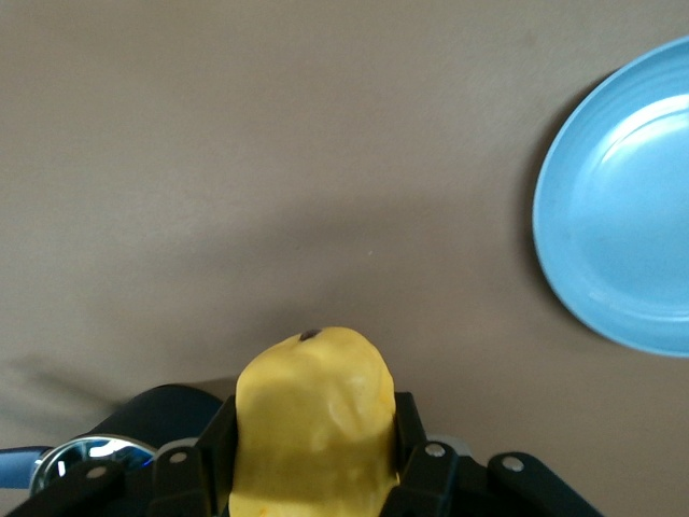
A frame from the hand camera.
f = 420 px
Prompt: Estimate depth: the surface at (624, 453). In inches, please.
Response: 12.4 inches.

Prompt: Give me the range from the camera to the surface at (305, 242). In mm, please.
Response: 328 millimeters.

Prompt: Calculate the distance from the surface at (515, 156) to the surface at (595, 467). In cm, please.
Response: 25.0 centimeters.

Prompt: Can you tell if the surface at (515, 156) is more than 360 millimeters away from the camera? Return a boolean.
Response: False

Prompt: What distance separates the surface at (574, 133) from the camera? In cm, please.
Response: 25.9 centimeters.

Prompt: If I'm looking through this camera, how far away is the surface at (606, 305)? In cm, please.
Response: 28.3 centimeters.

